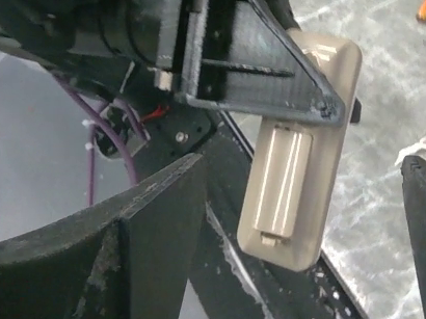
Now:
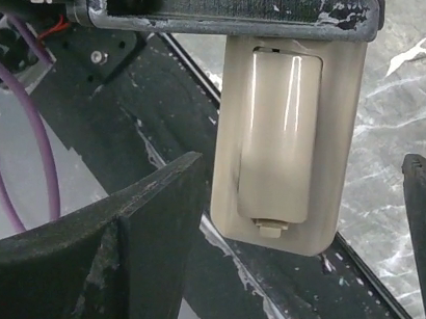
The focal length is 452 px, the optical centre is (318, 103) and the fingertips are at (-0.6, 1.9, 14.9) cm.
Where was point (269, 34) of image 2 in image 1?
[282, 117]
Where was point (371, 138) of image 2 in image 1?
[380, 213]
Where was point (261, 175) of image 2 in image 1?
[268, 202]
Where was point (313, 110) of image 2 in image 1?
[304, 165]
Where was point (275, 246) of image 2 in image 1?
[272, 259]
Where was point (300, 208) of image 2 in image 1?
[289, 225]
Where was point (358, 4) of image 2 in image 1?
[332, 104]
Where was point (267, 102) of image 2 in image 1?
[277, 158]
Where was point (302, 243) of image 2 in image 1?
[292, 259]
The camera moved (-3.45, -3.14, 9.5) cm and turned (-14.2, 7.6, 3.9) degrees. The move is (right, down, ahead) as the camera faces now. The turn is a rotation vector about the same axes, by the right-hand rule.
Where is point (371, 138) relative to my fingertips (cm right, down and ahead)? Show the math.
Match in image 1: (380, 213)
Lens distortion: small
Without the rotation = (380, 213) rotated by (14.2, -7.6, -3.9) degrees = (322, 96)
Disparity in x = 322 - 371 = -49 px
Pixels from centre = 322 - 318 = 4 px
Depth = (focal length * move right - pixels from centre * move ahead) / disparity = (452 * (-3.45) - 4 * 9.5) / (-49) = (-1559.4 - 38) / (-49) = -1597.4 / (-49) = 32.6 cm
Right of the camera = (x - centre x) * depth / focal length = (371 - 318) * 32.6 / 452 = 3.8 cm
Down from the camera = (y - centre y) * depth / focal length = (138 - 103) * 32.6 / 452 = 2.5 cm
From the fingertips = (right, down, depth) - fingertips = (3.8, 2.5, 32.6) - (-0.6, 1.9, 14.9) = (4.4, 0.6, 17.7) cm
Between the fingers? no
